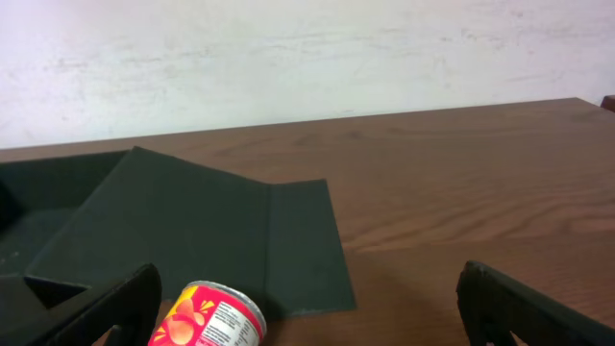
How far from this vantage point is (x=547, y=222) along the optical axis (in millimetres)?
331

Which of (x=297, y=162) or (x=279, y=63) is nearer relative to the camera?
(x=297, y=162)

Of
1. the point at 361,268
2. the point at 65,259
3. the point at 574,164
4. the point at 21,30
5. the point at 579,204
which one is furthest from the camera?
the point at 21,30

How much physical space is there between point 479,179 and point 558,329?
390 millimetres

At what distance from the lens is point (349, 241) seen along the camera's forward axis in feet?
1.086

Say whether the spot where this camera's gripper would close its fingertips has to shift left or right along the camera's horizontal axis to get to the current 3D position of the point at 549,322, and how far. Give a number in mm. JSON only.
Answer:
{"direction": "right", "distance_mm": 49}

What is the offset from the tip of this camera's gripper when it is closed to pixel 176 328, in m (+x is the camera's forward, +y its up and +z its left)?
(0.093, -0.060, 0.078)

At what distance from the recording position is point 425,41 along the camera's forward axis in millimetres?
555

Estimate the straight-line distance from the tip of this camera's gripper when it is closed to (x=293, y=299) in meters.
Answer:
0.198

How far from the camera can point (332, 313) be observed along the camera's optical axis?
0.861 feet

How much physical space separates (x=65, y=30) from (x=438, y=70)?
2.168ft

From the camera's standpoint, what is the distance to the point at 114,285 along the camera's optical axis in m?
0.074

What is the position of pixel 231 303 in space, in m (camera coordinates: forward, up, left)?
(0.202, -0.086, 0.048)

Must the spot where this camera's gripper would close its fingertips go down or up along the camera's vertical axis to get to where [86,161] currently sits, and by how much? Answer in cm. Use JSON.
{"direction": "up", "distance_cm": 4.7}

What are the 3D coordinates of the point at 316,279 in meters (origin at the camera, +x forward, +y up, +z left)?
(0.293, -0.101, -0.011)

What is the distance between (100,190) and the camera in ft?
0.990

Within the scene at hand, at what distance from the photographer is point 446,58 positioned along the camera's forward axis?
57.1 cm

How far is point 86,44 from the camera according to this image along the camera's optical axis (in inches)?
21.09

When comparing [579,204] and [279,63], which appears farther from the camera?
[279,63]

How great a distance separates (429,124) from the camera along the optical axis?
55.8 cm

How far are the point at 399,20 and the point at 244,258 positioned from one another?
1.543 feet

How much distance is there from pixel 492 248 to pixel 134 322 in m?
0.324

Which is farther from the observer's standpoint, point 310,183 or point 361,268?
point 310,183

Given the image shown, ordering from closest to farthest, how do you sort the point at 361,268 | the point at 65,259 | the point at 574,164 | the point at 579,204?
the point at 65,259 → the point at 361,268 → the point at 579,204 → the point at 574,164

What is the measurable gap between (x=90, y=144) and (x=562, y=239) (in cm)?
75.2

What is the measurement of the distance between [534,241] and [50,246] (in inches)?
17.24

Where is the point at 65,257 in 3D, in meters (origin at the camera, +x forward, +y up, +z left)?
(0.242, -0.067, 0.187)
